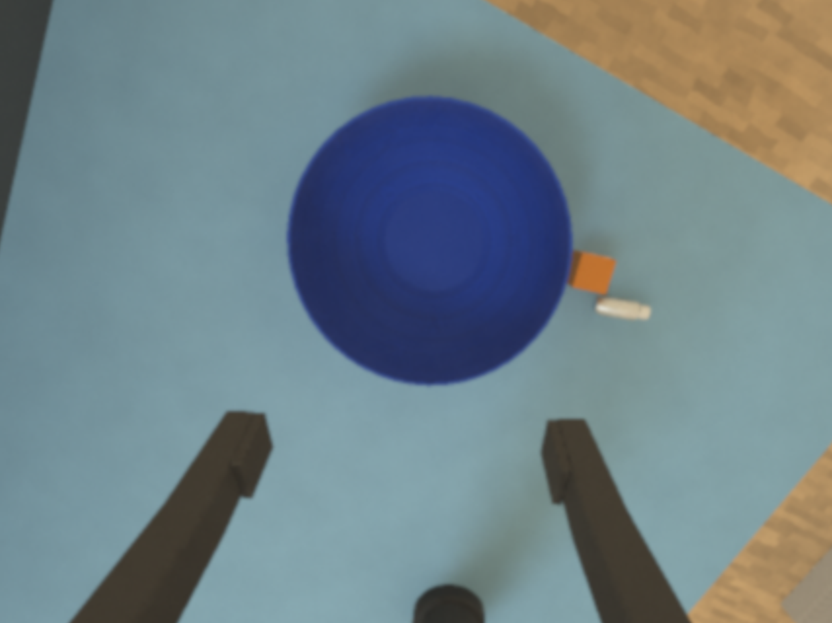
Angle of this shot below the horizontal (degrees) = 76
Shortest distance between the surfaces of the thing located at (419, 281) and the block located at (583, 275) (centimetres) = 4.2
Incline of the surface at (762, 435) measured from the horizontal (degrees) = 0
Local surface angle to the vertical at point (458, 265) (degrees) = 90
